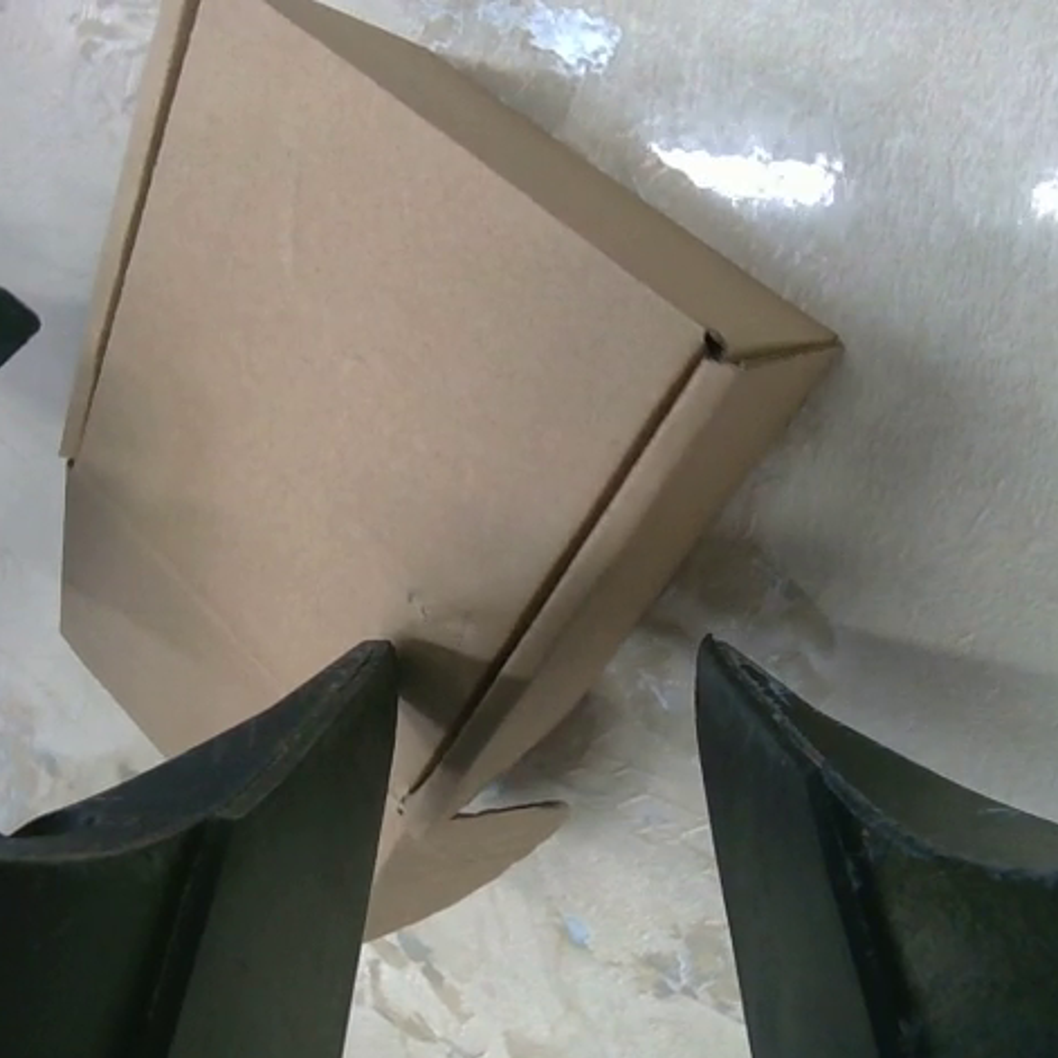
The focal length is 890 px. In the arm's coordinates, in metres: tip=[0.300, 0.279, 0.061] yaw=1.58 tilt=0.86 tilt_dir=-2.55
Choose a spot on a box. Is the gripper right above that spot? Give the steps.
Box: at (421, 391)
Where the gripper would land: (541, 659)
Error right in the picture ≈ -0.011 m
Error up in the picture ≈ 0.044 m
Picture right, in the arm's axes = (cos(yaw), sin(yaw)) = (cos(1.58), sin(1.58)) = (-0.009, 1.000)
Picture up, in the arm's axes = (-sin(yaw), cos(yaw)) = (-1.000, -0.009)
Move = error right × picture right + error up × picture up = -0.011 × (-0.009, 1.000) + 0.044 × (-1.000, -0.009) = (-0.044, -0.011) m
New position = tip + move = (0.300, 0.279) + (-0.044, -0.011) = (0.256, 0.268) m
Distance to move = √((-0.044)² + (-0.011)²) = 0.045 m
Lined up (within 0.02 m)? 0.045 ≥ 0.02, so no
